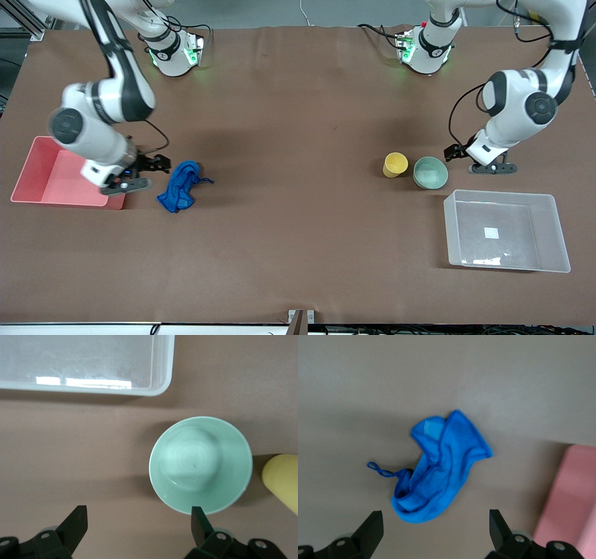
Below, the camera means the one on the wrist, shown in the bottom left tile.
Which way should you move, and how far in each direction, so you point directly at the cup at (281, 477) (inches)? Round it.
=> 6 inches right; 1 inch up
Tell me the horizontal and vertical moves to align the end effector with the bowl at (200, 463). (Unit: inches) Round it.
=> 3 inches right; 1 inch up
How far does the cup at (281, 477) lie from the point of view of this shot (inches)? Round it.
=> ~8 inches
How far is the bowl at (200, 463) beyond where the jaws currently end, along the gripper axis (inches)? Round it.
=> ~3 inches
